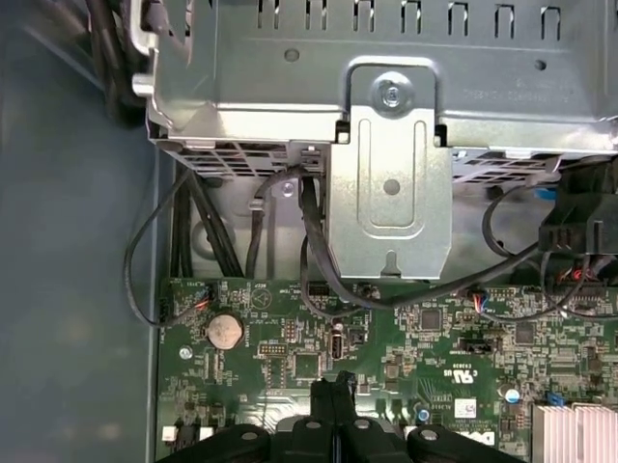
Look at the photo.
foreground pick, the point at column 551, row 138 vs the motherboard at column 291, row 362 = point at column 551, row 138
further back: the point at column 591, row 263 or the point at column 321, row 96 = point at column 591, row 263
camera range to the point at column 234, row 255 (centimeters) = 24.3
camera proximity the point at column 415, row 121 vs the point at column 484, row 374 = point at column 415, row 121
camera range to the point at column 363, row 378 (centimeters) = 23.1
